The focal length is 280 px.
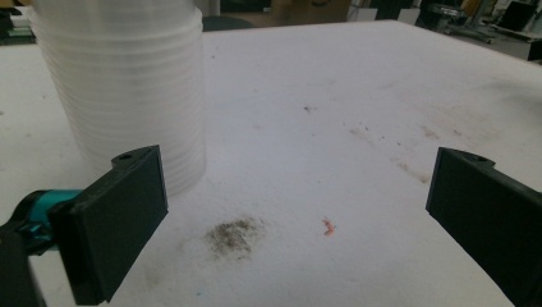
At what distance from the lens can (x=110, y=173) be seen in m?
0.072

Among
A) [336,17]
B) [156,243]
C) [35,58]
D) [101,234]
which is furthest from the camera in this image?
[336,17]

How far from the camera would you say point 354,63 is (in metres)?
0.388

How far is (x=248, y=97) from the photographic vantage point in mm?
270

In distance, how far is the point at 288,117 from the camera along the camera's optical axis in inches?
9.83

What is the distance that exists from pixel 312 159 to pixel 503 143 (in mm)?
195

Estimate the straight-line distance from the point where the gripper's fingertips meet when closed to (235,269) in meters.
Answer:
0.057

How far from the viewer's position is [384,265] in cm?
14.2

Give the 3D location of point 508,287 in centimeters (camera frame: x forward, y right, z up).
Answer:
(6.8, 5.8, -3.3)

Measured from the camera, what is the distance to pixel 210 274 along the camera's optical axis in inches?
5.04

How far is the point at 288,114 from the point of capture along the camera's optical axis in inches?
10.00

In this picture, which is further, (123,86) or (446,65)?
(446,65)

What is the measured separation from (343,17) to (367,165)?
256.1 centimetres

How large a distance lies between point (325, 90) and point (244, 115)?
11.1cm

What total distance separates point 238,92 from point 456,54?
442 mm

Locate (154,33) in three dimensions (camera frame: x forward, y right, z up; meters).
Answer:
(0.113, -0.048, 0.049)

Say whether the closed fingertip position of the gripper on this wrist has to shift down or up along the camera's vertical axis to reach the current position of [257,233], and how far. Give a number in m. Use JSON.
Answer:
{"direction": "down", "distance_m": 0.035}

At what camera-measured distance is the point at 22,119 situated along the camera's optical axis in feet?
0.664

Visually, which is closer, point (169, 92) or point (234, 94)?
point (169, 92)

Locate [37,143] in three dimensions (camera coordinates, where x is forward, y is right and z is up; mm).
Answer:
(185, -157, 6)

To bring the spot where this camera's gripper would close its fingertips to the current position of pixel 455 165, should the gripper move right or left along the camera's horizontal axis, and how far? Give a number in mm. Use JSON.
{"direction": "right", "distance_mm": 48}

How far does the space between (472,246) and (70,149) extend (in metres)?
0.221

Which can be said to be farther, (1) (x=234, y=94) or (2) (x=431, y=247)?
(1) (x=234, y=94)

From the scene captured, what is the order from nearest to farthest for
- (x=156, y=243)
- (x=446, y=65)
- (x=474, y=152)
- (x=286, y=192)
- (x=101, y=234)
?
(x=101, y=234) → (x=156, y=243) → (x=286, y=192) → (x=474, y=152) → (x=446, y=65)

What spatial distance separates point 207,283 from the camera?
12.5 centimetres

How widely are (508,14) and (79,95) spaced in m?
5.251

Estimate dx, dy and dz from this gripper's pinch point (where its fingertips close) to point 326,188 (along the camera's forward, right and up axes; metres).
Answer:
(0.069, 0.027, -0.016)
